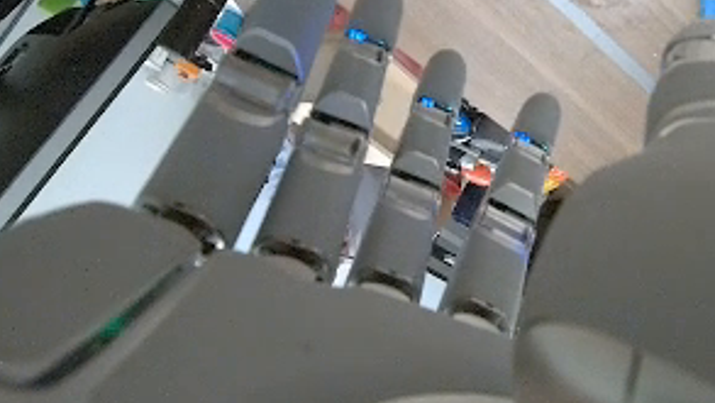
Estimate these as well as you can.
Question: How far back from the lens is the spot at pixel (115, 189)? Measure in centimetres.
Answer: 223

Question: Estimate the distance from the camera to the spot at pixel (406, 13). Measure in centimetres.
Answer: 53

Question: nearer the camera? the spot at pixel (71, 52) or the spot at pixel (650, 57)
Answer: spot at pixel (650, 57)

